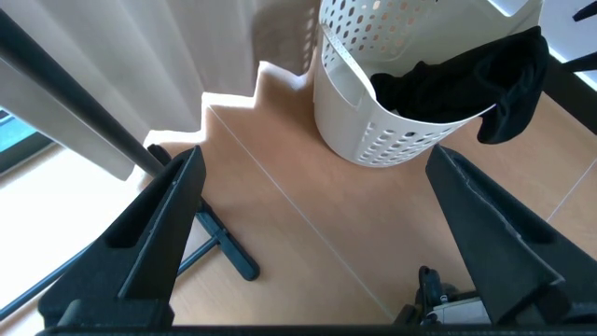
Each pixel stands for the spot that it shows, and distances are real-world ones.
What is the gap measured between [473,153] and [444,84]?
0.291m

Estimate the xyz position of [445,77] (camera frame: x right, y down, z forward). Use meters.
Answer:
(0.341, -0.199, 0.674)

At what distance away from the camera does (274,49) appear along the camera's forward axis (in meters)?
0.801

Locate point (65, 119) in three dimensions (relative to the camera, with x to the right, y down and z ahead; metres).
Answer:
(-0.373, -0.078, 0.502)

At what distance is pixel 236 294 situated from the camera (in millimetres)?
690

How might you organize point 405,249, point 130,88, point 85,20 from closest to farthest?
1. point 85,20
2. point 130,88
3. point 405,249

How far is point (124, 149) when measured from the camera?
36.5 centimetres

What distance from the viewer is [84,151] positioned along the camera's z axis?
1.859ft

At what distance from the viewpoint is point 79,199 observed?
73.7cm

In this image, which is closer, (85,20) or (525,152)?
(85,20)

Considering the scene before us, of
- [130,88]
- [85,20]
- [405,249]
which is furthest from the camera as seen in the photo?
[405,249]

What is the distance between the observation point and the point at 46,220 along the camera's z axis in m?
0.715

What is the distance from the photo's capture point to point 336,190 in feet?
2.600

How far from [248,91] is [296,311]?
552 mm

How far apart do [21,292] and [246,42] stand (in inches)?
28.56

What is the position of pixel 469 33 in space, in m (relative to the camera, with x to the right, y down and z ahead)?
(0.408, -0.308, 0.692)

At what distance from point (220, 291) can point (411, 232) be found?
48.4 cm

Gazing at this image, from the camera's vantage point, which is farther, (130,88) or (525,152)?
(525,152)

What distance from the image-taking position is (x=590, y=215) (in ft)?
2.654

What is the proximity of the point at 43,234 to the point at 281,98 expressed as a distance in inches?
26.46

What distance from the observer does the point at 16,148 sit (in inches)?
27.55

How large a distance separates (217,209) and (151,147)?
22.6 centimetres
